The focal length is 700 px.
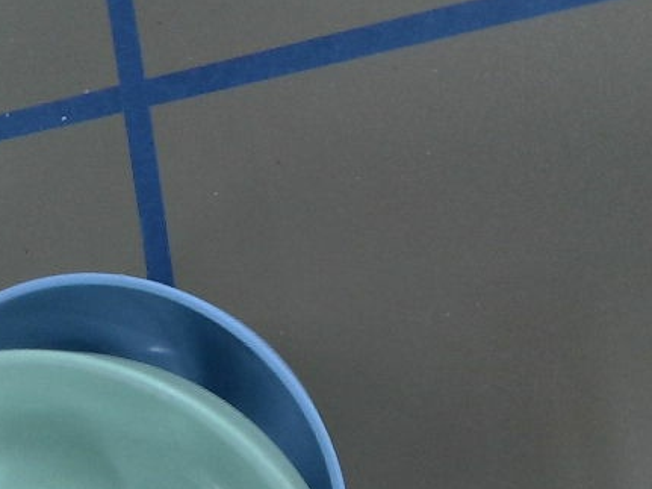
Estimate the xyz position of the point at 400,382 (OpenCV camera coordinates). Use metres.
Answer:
(0.024, 0.045, 0.230)

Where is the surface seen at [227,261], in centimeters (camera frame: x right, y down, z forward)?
(-3.4, 0.6, 24.2)

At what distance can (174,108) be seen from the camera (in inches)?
9.77

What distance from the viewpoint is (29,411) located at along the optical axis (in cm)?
18.1

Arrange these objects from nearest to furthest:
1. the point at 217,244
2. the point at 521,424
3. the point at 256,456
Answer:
the point at 256,456
the point at 521,424
the point at 217,244

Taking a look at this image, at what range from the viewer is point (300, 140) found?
0.240 meters

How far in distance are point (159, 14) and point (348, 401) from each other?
0.499 feet

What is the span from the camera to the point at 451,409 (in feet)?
0.744

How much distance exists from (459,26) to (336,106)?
4.7 centimetres

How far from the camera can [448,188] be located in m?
0.231

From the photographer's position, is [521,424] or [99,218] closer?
[521,424]

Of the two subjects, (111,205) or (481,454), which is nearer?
(481,454)

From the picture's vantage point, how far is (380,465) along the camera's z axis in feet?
0.753

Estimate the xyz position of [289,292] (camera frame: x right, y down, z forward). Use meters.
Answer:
(-0.012, 0.017, 0.238)

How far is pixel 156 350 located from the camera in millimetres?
232

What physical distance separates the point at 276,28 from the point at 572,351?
145 millimetres

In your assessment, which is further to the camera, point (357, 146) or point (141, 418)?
point (357, 146)

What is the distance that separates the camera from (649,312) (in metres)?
0.218

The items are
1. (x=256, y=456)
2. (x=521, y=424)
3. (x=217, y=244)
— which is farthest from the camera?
(x=217, y=244)

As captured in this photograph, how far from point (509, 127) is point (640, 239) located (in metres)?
0.053

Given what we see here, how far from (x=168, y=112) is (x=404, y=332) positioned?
0.113 metres

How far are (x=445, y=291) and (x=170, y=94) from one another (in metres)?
0.118

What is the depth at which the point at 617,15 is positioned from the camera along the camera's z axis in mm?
225
